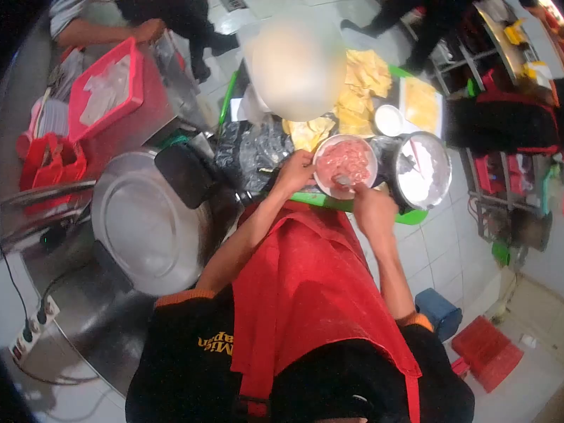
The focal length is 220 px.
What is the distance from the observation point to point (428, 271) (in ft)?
5.401

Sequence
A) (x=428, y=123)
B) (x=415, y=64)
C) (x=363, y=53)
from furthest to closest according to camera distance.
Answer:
(x=415, y=64)
(x=428, y=123)
(x=363, y=53)

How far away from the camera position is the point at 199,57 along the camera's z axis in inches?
40.76

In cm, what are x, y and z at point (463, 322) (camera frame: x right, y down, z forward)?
(236.2, 146.0, 181.1)

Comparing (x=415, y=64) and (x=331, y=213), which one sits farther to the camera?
(x=415, y=64)

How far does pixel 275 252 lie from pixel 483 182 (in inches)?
75.66

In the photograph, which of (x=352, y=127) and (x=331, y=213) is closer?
(x=352, y=127)

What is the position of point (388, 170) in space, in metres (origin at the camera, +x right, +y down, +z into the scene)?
(0.308, -0.122, 0.572)

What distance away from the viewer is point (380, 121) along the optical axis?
0.524 meters

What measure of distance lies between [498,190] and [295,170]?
1907 mm

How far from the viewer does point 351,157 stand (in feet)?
1.678

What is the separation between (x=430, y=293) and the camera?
1.600 metres

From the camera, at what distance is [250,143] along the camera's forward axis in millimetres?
558

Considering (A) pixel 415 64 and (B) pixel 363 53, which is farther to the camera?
(A) pixel 415 64

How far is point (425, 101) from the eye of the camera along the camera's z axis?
52.2 cm

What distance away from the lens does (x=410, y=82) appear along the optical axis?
505 millimetres

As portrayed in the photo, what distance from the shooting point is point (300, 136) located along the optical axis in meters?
0.540

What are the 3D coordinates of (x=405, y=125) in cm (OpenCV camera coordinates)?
(35.9, -26.1, 52.9)

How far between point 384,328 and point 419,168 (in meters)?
0.512

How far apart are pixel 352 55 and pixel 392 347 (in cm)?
64.4

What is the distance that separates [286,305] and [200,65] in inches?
55.93

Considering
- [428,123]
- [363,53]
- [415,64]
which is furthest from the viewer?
[415,64]

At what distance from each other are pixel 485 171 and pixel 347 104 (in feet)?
5.235
